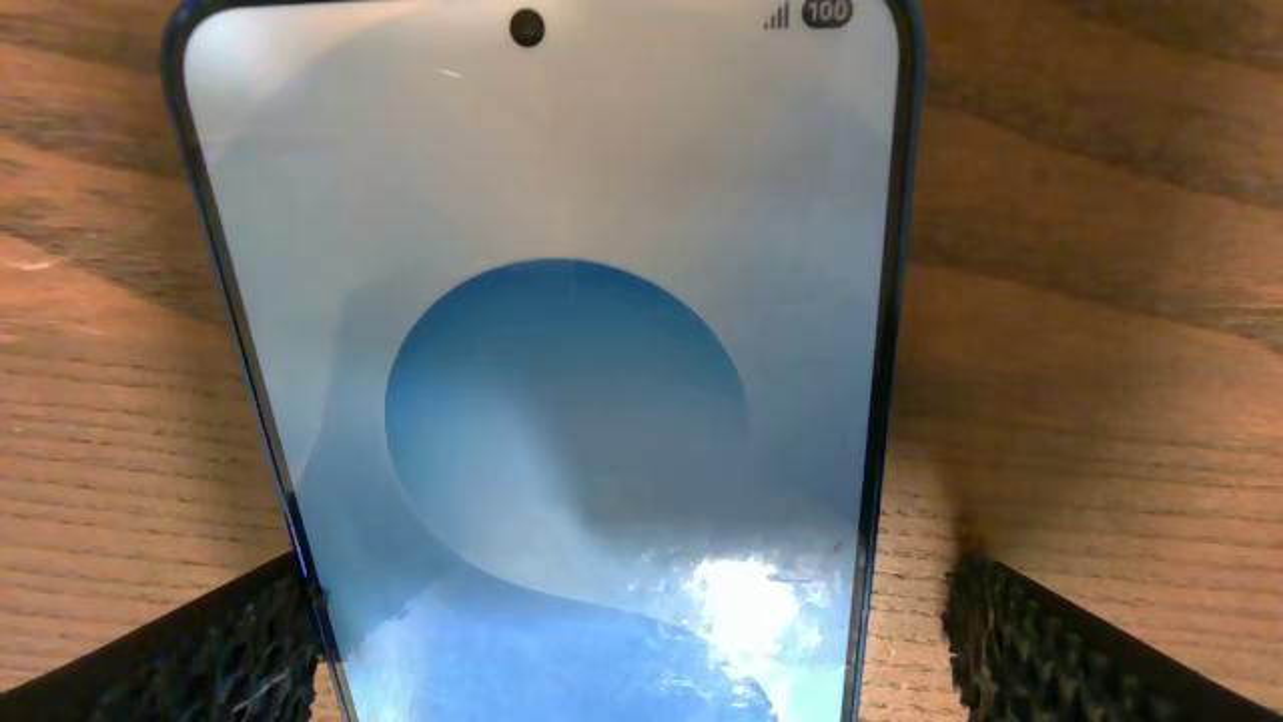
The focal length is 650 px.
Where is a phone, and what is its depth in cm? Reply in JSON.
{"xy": [554, 201], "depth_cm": 7.5}
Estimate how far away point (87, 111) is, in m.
0.074
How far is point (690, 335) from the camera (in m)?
0.081
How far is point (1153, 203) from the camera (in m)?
0.075
